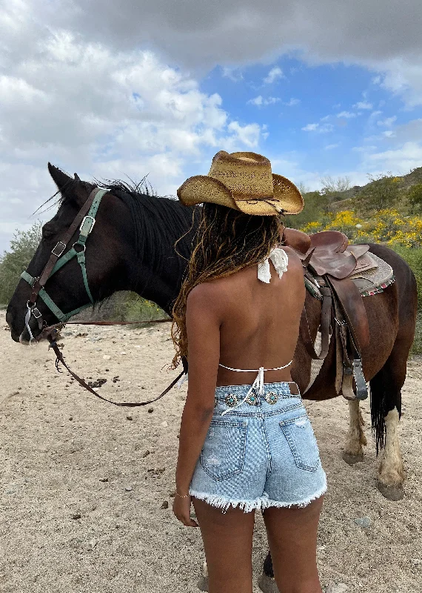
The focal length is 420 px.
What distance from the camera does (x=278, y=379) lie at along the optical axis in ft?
4.70

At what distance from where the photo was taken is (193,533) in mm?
3021

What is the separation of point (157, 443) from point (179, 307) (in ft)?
10.6

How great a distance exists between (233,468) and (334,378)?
176 cm

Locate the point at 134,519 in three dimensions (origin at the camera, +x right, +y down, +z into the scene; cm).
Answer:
(-58, 169, 320)

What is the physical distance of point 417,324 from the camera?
23.5ft

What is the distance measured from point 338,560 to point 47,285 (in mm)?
2639

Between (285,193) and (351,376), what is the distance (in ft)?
5.36

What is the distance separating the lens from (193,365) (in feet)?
4.24

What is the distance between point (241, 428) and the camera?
52.8 inches

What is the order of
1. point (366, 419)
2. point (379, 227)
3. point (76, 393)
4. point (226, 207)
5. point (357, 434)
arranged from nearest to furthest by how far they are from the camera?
point (226, 207) < point (357, 434) < point (366, 419) < point (76, 393) < point (379, 227)

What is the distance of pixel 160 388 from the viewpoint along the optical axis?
604 cm

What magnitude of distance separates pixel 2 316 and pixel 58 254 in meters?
11.6

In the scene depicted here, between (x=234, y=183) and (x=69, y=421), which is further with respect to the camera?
(x=69, y=421)

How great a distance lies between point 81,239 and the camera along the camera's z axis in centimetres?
269

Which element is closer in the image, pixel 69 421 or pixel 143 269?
pixel 143 269

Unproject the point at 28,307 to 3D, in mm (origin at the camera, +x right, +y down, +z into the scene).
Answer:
(-1252, 79, 2881)

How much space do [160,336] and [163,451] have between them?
454cm

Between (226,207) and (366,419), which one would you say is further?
(366,419)

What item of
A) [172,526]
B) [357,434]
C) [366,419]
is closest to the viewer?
[172,526]

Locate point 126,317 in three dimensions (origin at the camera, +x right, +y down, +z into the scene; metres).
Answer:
(-2.05, 0.52, 10.26)

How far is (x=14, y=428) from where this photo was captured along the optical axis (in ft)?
16.1

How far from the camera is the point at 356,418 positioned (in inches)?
151
